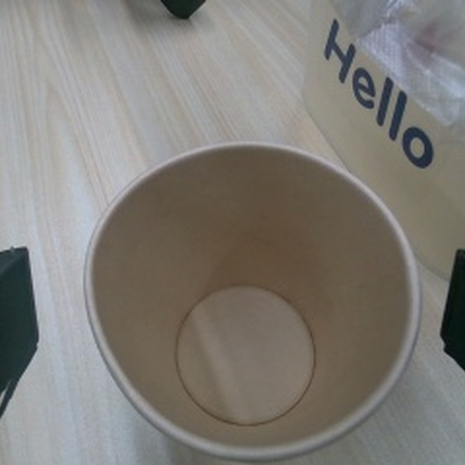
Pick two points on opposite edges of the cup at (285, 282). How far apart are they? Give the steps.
Physical span ≈ 7.0 cm
Edge pixels: (111, 370), (399, 226)
Span in the image = √((399 - 111)² + (370 - 226)²) = 322 px
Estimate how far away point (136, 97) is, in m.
0.239
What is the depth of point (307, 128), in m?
0.217
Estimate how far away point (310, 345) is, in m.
0.160
